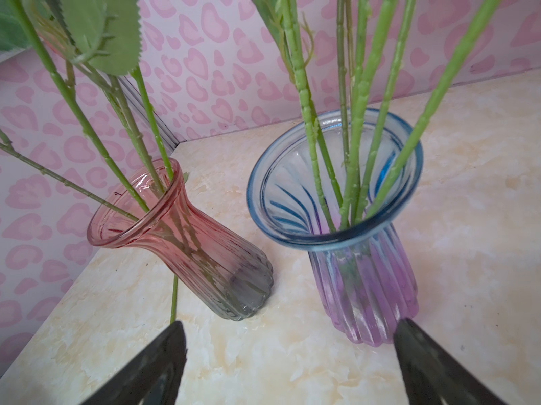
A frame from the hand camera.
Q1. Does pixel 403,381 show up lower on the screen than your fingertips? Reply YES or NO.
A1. YES

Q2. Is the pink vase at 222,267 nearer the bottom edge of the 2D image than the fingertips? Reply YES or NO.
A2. NO

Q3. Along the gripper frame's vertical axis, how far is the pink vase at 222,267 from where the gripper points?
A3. down 98 millimeters

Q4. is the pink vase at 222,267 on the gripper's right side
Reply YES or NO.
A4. NO

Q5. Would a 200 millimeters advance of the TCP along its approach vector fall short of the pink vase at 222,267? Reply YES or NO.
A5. NO

